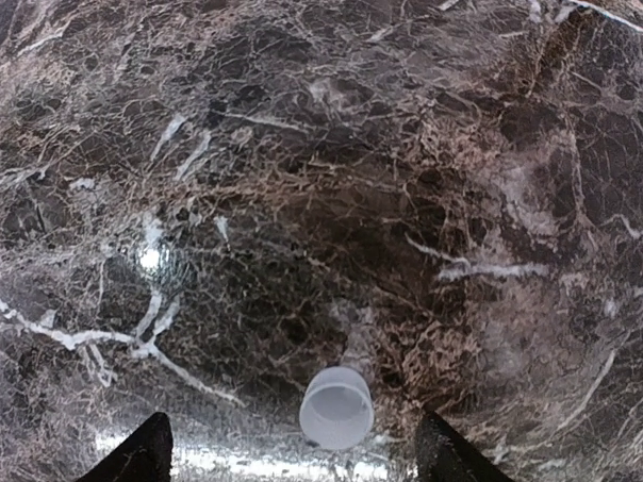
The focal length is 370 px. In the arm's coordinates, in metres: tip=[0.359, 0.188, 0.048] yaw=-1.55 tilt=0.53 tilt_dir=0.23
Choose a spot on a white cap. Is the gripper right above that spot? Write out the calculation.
White cap: at (336, 410)
Spot straight below the gripper: (299, 412)
Error right in the picture: about 0.012 m
Error up in the picture: about 0.001 m
Picture right, in the arm's axes = (cos(yaw), sin(yaw)) = (cos(-1.55), sin(-1.55)) = (0.021, -1.000)
Picture up, in the arm's axes = (-sin(yaw), cos(yaw)) = (1.000, 0.021)
Move = error right * picture right + error up * picture up = 0.012 * (0.021, -1.000) + 0.001 * (1.000, 0.021) = (0.001, -0.012) m
Goal = tip + move = (0.359, 0.188) + (0.001, -0.012) = (0.360, 0.176) m
Length of the move = sqrt(0.001^2 + (-0.012)^2) = 0.012 m
Lined up (within 0.02 m)? 0.012 < 0.02, so yes
